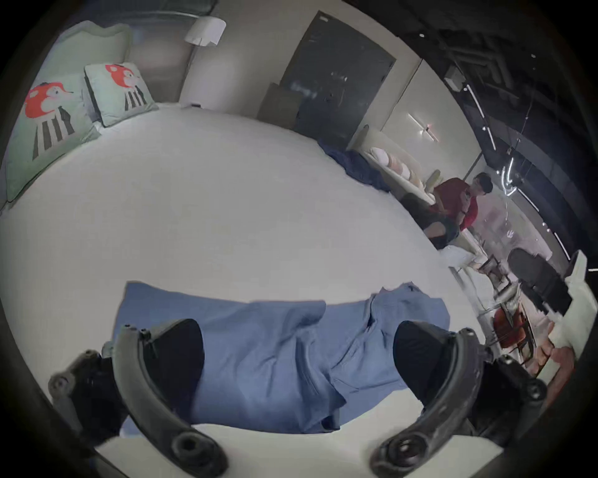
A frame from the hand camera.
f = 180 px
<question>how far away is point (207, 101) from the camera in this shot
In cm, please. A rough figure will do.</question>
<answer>about 170cm</answer>
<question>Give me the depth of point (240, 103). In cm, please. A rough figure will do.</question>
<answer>about 187cm</answer>
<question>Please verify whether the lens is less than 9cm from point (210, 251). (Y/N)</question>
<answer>N</answer>
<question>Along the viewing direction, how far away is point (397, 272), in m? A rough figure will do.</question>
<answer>about 0.36m</answer>
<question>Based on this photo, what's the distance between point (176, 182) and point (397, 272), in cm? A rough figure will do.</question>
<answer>about 49cm</answer>
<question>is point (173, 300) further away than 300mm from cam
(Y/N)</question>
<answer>N</answer>
